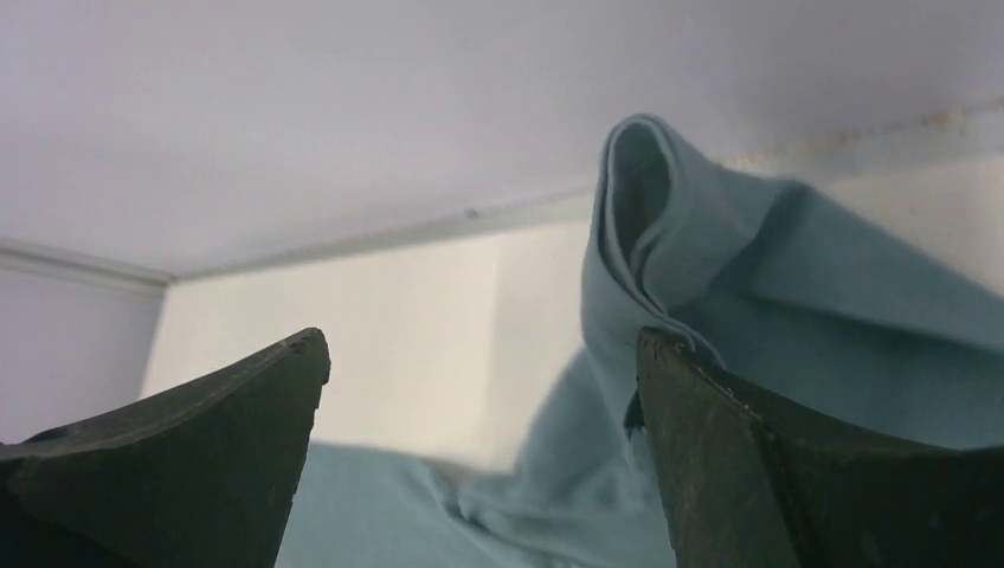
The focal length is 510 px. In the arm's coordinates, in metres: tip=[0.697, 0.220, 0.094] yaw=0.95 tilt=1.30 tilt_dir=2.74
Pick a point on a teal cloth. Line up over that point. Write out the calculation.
Teal cloth: pixel (733, 260)
Spot straight below the gripper: (587, 370)
Offset right in the picture ≈ 0.059 m
Offset up in the picture ≈ 0.029 m
Picture right, in the arm's axes = (cos(yaw), sin(yaw)) = (cos(0.95), sin(0.95)) = (0.582, 0.813)
Picture up, in the arm's axes = (-sin(yaw), cos(yaw)) = (-0.813, 0.582)
Move = offset right × picture right + offset up × picture up = 0.059 × (0.582, 0.813) + 0.029 × (-0.813, 0.582) = (0.011, 0.065) m
New position = tip + move = (0.697, 0.220) + (0.011, 0.065) = (0.708, 0.285) m
Length of the move = √(0.011² + 0.065²) = 0.066 m
Lined up before moving (within 0.02 m)? 0.066 ≥ 0.02, so no
